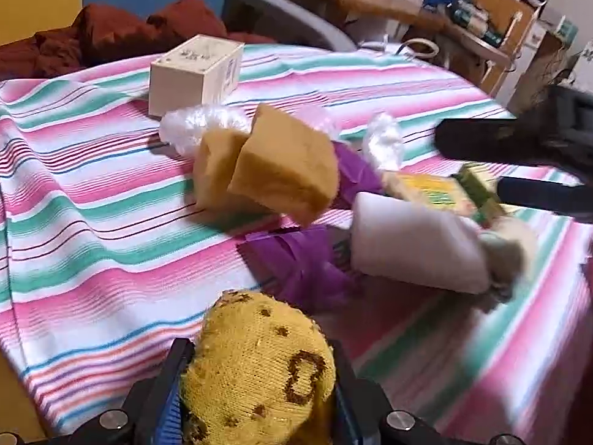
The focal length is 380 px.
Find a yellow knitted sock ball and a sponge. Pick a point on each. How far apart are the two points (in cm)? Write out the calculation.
Yellow knitted sock ball: pixel (258, 379), depth ≈ 9.4 cm
Sponge: pixel (286, 169), depth ≈ 21.0 cm
Difference in the image plane ≈ 8.0 cm
Depth difference = 21.0 − 9.4 = 11.6 cm
Total distance = √(difference in the image plane² + depth difference²) = √(8.0² + 11.6²) = 14.1 cm
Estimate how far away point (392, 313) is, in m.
0.234
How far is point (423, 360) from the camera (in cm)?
21.3
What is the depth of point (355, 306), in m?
0.232
